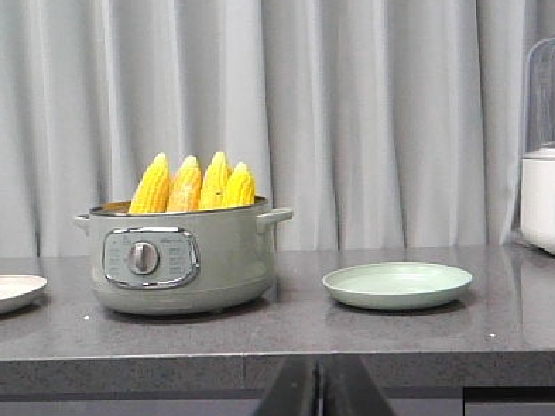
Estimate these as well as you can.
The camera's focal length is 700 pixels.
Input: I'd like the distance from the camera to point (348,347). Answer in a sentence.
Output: Point (348,347) appears at a camera distance of 0.73 m.
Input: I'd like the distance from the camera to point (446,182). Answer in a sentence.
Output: Point (446,182) appears at a camera distance of 1.32 m.
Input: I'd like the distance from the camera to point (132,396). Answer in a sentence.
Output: Point (132,396) appears at a camera distance of 0.76 m.
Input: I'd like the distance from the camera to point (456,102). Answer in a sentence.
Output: Point (456,102) appears at a camera distance of 1.29 m.
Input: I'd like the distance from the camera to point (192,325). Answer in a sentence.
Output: Point (192,325) appears at a camera distance of 0.85 m.
